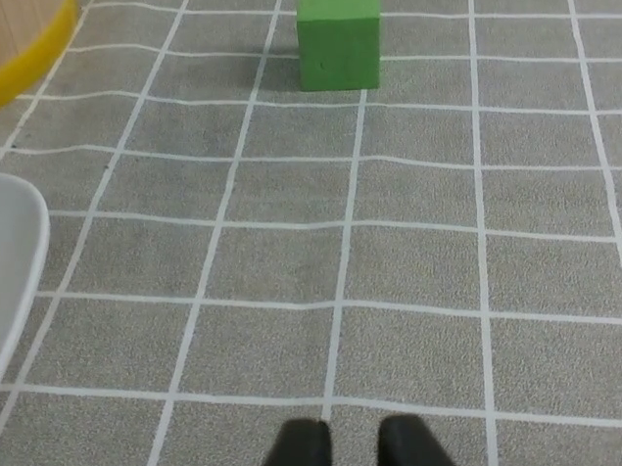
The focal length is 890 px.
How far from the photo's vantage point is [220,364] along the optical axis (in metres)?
0.28

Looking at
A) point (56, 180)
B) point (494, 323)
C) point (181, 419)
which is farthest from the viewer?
point (56, 180)

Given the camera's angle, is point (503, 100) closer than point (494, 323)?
No

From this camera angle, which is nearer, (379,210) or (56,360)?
(56,360)

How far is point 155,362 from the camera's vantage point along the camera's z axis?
0.942 ft

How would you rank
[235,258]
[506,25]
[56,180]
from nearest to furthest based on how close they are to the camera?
1. [235,258]
2. [56,180]
3. [506,25]

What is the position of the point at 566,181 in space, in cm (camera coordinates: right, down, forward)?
(9.9, -2.0, 34.6)

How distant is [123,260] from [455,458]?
142 mm

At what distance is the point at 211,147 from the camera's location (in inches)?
14.80

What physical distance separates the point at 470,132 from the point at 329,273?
10.2 cm

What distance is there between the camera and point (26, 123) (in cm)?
39.6

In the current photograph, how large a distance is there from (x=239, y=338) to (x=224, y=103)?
0.466 ft

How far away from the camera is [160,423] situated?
0.884ft

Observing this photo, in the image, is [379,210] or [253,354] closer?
[253,354]

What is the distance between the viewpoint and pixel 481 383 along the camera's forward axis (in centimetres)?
27.4

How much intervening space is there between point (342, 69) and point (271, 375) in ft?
0.55

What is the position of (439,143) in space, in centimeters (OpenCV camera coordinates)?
(5.3, -3.7, 36.9)

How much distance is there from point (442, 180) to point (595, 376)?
107 millimetres

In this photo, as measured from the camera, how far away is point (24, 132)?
390 mm

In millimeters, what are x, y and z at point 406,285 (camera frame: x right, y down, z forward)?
(33, 18, 308)

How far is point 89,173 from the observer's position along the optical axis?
0.36m

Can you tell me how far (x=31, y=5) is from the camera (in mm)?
411

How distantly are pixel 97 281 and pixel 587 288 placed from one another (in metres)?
0.17
